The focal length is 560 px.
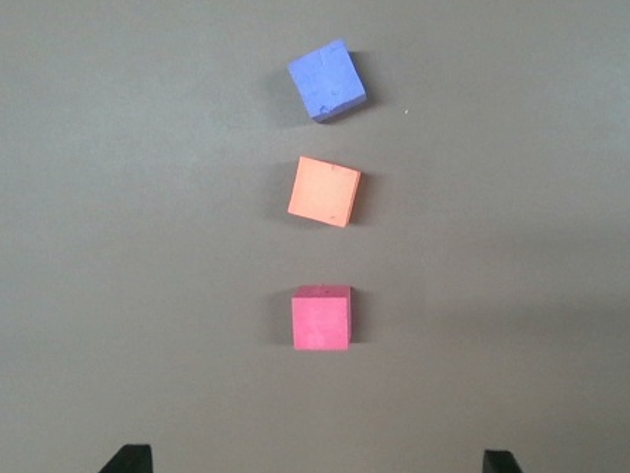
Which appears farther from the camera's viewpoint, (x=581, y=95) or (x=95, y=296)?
(x=95, y=296)

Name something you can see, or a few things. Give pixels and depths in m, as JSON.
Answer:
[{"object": "orange block", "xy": [325, 191], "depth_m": 0.589}, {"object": "pinkish-red cube", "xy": [320, 316], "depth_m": 0.600}, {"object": "purple-blue cube", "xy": [327, 78], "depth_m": 0.571}]

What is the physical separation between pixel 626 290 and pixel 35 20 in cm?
73.3

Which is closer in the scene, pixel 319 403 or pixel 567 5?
pixel 567 5

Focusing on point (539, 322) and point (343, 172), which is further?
point (539, 322)

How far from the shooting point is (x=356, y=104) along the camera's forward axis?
62.6 centimetres

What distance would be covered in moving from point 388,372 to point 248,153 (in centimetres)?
30.4

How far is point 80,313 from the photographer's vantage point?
694mm

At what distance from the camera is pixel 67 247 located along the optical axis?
0.69 metres

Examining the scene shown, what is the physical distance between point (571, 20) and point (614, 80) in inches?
3.09

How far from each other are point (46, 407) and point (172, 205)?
31.1 centimetres

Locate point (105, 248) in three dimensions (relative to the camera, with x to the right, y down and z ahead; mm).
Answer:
(-247, 15, 680)

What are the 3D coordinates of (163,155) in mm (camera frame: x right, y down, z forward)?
(-172, -92, 658)

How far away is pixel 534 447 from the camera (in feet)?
2.13

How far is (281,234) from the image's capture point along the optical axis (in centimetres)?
65.4

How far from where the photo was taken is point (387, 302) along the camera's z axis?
0.65 m

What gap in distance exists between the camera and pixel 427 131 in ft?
2.04

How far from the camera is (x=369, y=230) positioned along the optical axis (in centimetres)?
64.1
